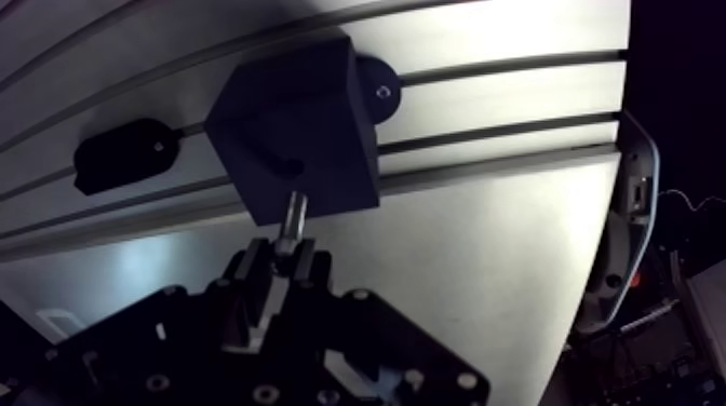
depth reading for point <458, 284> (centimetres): 38
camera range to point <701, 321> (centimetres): 179
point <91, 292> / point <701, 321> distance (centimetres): 280
